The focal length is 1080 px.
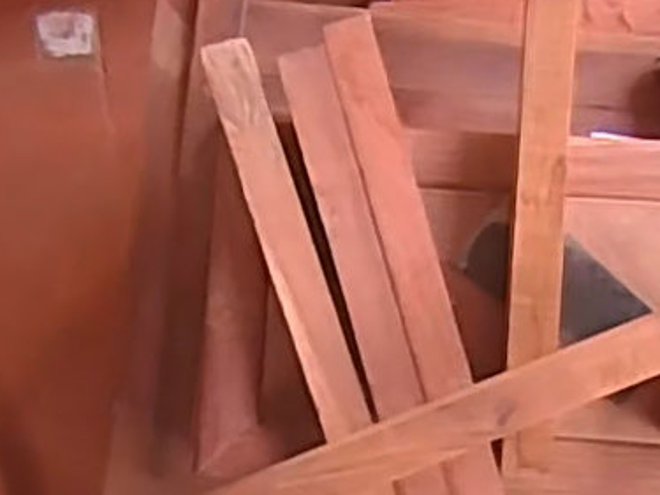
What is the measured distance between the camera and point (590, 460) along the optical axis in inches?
27.61

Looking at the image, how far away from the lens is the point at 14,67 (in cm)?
132.2

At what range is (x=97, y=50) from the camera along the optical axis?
52.01 inches

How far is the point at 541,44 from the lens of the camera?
684 millimetres

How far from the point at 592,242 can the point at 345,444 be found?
0.702 ft

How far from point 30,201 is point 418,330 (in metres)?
0.772

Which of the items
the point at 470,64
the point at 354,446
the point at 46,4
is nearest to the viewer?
the point at 354,446

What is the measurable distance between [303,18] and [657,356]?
14.38 inches

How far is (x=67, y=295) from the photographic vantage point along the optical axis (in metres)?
1.322

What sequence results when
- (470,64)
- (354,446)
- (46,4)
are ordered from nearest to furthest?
(354,446) → (470,64) → (46,4)

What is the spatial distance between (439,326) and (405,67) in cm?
19.7

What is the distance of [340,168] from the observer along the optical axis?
0.690m

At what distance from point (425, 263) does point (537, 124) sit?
0.373ft

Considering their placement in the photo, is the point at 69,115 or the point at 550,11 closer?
the point at 550,11

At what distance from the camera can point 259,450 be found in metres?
0.721

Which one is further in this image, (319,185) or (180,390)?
(180,390)

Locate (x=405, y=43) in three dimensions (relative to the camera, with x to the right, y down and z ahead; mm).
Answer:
(54, -147, 776)

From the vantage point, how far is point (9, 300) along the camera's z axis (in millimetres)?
1326

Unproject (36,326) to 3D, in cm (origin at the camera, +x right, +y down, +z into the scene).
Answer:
(-35.1, 9.5, 131.9)

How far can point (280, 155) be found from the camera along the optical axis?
0.701 metres

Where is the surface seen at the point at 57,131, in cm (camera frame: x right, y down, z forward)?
(-32.8, -14.0, 132.5)

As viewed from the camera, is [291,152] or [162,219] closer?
[291,152]

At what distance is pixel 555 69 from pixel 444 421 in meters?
0.232
